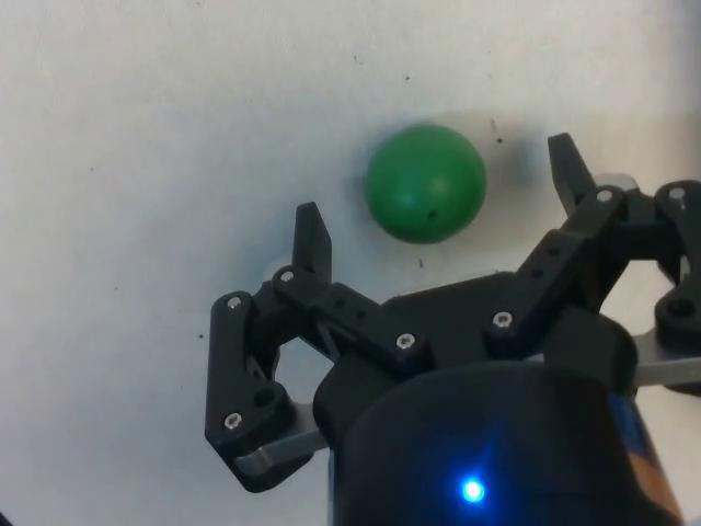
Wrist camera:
At what distance from the camera does the ball at pixel (426, 182) appear? -> about 8.7 inches
What's the camera's distance to the point at (670, 141)? -> about 10.0 inches
Tell me the distance from the viewpoint to the point at (193, 105). -> about 9.8 inches
Judge whether the point at (272, 88) lies more than 22 inches away from the camera. -> no
How far from the camera would you say the point at (677, 36) is? -> about 9.0 inches
